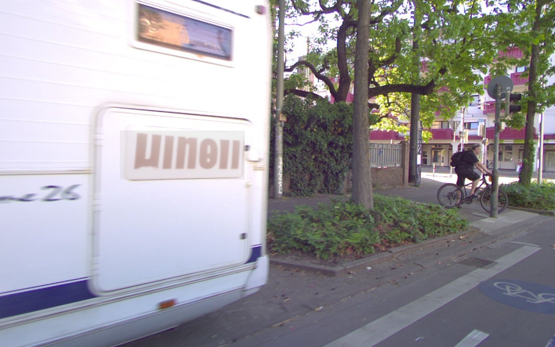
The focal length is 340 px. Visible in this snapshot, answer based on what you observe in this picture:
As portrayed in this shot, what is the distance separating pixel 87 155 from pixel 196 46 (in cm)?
101

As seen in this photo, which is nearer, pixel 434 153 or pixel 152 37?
pixel 152 37

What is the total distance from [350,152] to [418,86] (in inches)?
183

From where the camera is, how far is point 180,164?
243 cm

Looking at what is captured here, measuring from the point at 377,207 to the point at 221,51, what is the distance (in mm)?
4494

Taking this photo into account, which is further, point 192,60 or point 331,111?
point 331,111

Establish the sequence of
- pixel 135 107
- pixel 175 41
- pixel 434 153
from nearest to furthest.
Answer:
pixel 135 107
pixel 175 41
pixel 434 153

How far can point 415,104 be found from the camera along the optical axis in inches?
623

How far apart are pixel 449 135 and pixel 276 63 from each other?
43.2 meters

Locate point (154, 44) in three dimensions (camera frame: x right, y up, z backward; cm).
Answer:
(-79, 80, -223)

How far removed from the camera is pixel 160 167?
2290 millimetres

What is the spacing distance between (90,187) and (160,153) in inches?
18.2

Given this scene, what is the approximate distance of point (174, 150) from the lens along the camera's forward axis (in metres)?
2.37

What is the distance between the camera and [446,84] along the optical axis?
13307 millimetres

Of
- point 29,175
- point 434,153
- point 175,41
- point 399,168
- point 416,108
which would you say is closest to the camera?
point 29,175

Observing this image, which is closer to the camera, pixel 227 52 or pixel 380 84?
pixel 227 52

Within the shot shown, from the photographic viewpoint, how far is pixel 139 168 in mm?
2242

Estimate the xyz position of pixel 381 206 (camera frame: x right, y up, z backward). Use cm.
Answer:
(203, -61, -669)

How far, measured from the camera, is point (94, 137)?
2061mm

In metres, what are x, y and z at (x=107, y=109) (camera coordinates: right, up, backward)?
(-1.01, 0.37, -2.08)

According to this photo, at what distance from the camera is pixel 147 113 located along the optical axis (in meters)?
2.21

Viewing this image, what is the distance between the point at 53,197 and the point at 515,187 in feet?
40.5

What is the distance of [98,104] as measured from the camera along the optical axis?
2.06m
